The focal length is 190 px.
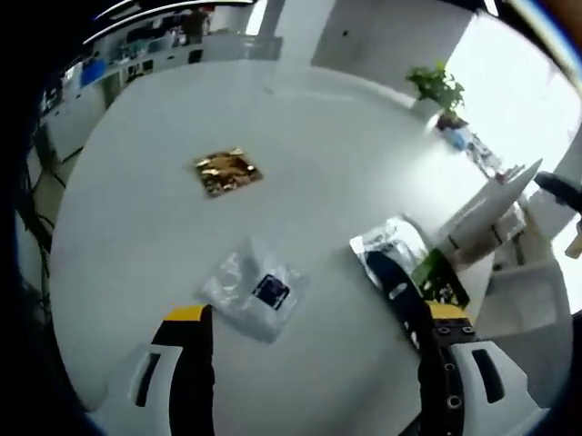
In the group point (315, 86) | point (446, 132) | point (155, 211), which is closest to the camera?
point (155, 211)

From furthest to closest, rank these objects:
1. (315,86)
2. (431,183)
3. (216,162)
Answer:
1. (315,86)
2. (431,183)
3. (216,162)

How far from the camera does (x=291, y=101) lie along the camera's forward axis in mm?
356

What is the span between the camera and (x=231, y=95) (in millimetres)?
316

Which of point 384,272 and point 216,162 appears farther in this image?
point 216,162

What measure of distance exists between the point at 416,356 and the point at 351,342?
0.244 ft

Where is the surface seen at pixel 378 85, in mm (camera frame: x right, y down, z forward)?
(474, -949, 1015)

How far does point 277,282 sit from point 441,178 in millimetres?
418

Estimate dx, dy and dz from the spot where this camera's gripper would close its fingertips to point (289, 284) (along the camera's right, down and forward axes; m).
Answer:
(-0.013, -0.004, 0.019)

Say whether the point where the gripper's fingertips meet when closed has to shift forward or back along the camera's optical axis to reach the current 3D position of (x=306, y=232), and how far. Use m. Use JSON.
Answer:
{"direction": "forward", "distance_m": 0.051}

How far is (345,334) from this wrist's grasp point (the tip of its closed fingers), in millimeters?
46

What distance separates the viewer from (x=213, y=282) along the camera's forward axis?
0.126 m

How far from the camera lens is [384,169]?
28.4cm

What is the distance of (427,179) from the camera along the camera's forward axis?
0.322m

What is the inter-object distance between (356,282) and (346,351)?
0.061 meters

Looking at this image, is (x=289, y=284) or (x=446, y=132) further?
(x=446, y=132)

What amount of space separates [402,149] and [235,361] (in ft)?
1.469

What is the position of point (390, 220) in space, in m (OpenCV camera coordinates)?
(0.095, -0.004, 0.215)

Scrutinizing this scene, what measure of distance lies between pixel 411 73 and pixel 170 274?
1.189 meters

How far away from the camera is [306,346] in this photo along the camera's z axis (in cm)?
11.9

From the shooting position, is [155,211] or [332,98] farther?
[332,98]

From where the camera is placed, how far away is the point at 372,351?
126 mm

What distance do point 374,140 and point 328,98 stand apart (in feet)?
0.684

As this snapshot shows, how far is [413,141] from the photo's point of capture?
17.29 inches

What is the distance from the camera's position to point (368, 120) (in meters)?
0.411

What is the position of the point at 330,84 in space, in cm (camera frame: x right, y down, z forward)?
(7.5, -50.2, 56.3)

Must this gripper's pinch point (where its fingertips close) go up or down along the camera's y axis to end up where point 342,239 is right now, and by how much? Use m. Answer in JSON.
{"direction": "up", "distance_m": 0.036}
